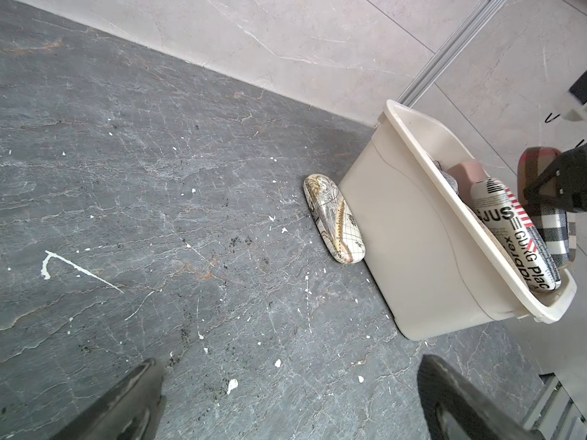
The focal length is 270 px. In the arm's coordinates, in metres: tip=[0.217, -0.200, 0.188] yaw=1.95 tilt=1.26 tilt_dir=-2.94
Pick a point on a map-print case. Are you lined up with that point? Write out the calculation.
Map-print case: pixel (334, 223)
Spot straight below the gripper: (181, 438)
Error right in the image ≈ 0.150 m
Error up in the image ≈ 0.251 m
Image right, in the arm's axes = (cos(yaw), sin(yaw)) = (cos(1.95), sin(1.95)) = (-0.370, 0.929)
Image up, in the arm's axes = (-sin(yaw), cos(yaw)) = (-0.929, -0.370)
Move = error right * image right + error up * image up = 0.150 * (-0.370, 0.929) + 0.251 * (-0.929, -0.370) = (-0.289, 0.046) m
Goal = tip + move = (0.217, -0.200) + (-0.289, 0.046) = (-0.072, -0.154) m
Length of the move = sqrt((-0.289)^2 + 0.046^2) = 0.293 m
Lined up (within 0.02 m)? 0.293 >= 0.02, so no
